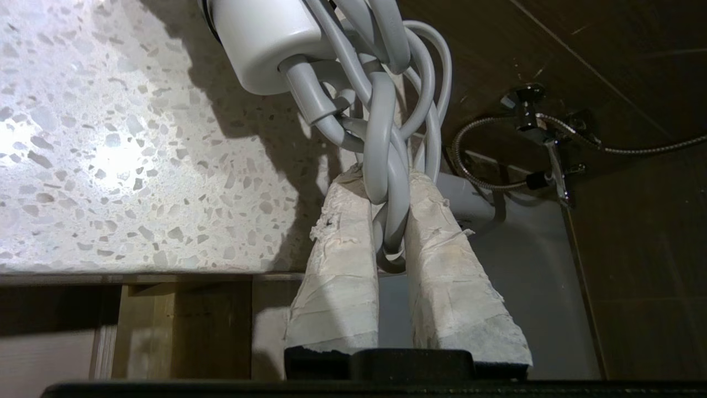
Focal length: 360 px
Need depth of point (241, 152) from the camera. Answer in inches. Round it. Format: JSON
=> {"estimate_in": 5}
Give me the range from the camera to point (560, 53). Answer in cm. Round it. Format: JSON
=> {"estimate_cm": 45}
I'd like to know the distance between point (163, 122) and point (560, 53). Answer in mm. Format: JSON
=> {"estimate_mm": 494}
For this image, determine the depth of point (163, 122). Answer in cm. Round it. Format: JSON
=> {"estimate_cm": 12}
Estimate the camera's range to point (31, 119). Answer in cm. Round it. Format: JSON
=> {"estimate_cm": 10}
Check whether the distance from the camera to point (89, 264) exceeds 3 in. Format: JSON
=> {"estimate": true}
